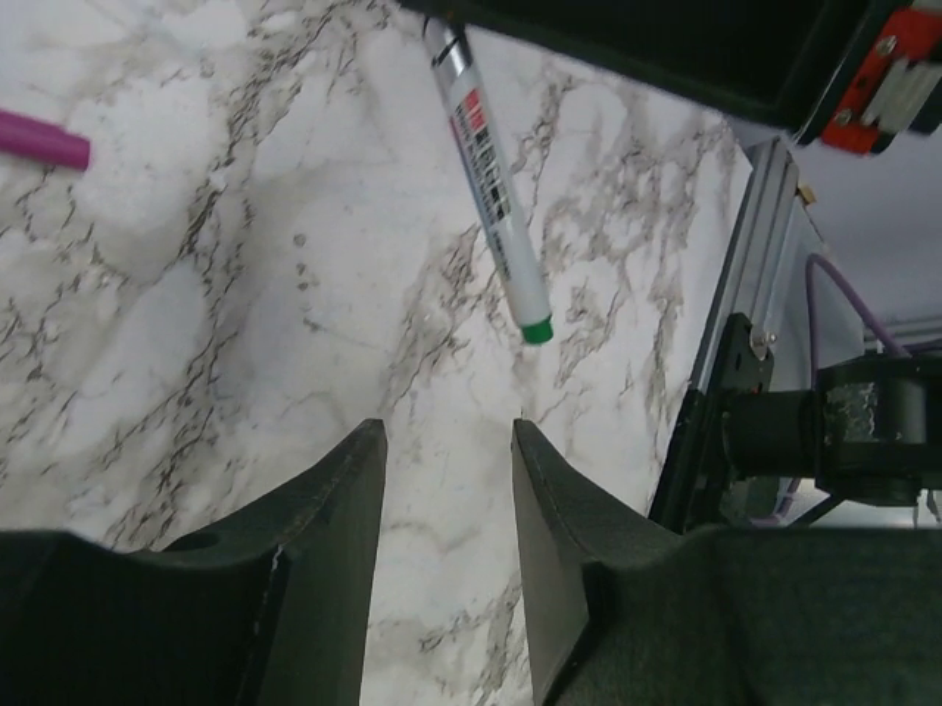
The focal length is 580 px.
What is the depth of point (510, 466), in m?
0.301
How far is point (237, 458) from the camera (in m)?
0.214
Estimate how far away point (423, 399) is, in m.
0.271
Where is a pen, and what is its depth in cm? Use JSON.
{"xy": [446, 43], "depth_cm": 12.4}
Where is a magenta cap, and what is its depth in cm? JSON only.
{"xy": [31, 138], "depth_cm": 17.6}
